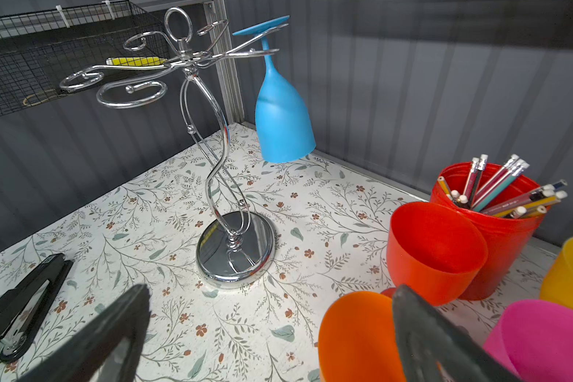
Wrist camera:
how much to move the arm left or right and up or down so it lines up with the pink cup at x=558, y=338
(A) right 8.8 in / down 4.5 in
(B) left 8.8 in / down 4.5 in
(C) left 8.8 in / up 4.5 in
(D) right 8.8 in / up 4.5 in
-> (A)
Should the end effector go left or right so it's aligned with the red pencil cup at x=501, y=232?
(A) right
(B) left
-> (A)
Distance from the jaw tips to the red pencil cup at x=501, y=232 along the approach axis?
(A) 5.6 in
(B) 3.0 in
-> (A)
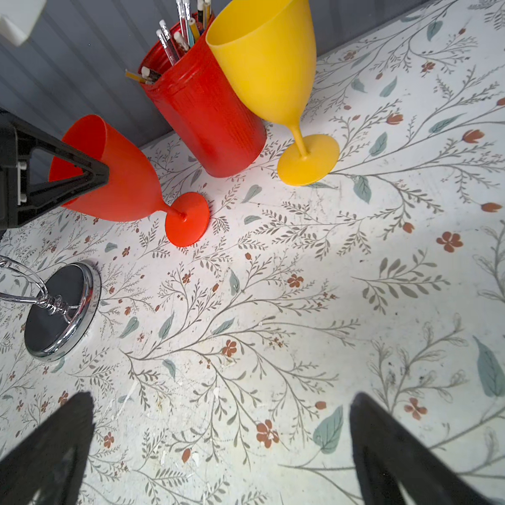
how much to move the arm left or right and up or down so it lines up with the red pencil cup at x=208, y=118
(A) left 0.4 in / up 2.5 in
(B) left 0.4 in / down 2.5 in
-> (A)
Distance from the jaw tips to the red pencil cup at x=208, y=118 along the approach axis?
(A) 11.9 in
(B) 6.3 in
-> (A)
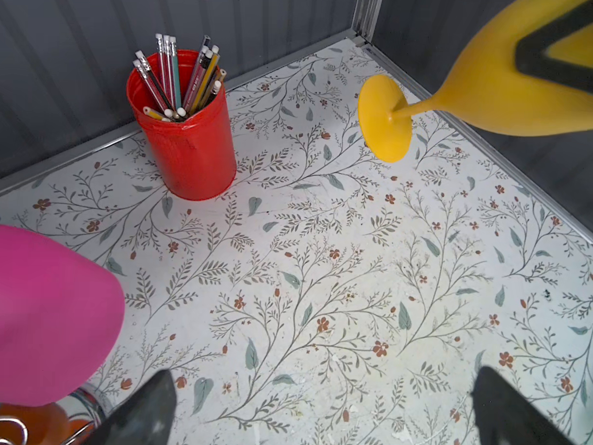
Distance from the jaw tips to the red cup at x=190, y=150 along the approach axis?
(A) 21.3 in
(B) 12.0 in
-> (B)
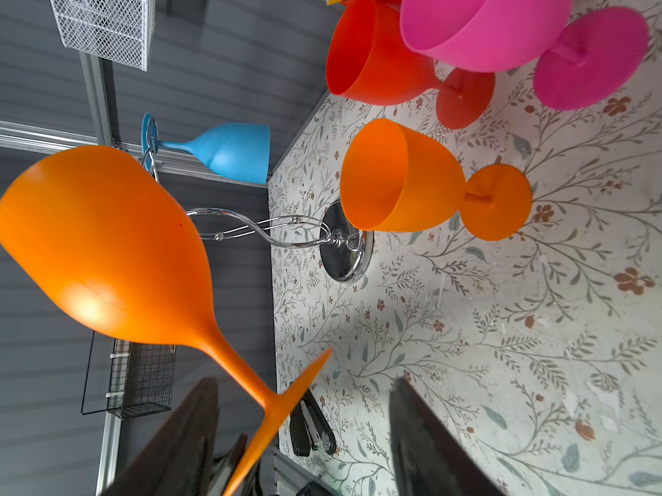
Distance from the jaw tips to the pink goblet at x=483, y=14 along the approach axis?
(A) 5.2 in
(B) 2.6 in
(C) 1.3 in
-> (A)
